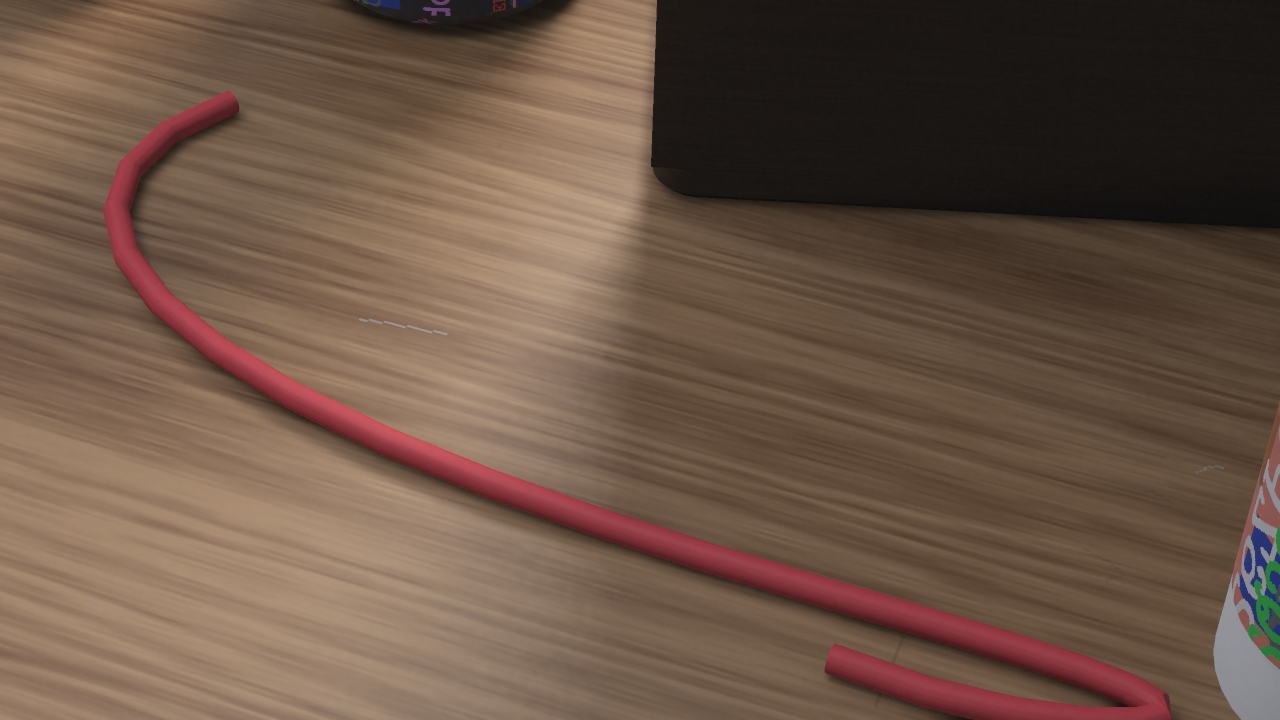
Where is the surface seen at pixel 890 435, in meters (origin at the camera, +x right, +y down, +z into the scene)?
(0.042, 0.013, 0.394)

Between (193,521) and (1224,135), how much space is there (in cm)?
19.3

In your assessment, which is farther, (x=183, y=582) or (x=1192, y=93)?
(x=1192, y=93)

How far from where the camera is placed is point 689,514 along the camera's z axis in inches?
14.91

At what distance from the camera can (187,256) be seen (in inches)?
16.73

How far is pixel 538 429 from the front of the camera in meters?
0.393

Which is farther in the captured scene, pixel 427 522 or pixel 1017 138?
pixel 1017 138

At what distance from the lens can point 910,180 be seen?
17.09 inches

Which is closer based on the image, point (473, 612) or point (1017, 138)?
point (473, 612)

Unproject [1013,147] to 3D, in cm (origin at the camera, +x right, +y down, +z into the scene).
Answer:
(6.7, -3.8, 42.7)

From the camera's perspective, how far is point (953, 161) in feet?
1.411

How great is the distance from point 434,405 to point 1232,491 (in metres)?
0.133

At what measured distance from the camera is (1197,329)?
41.8cm

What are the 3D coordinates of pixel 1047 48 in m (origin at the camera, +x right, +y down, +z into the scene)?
(0.071, -0.054, 0.410)

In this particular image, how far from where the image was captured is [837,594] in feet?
1.182

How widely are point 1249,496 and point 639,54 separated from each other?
0.525ft

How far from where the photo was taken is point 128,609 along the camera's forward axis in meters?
0.360

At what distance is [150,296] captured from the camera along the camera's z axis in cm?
41.0

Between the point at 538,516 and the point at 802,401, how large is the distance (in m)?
0.053

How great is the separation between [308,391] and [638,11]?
0.138 metres

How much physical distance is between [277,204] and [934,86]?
122mm
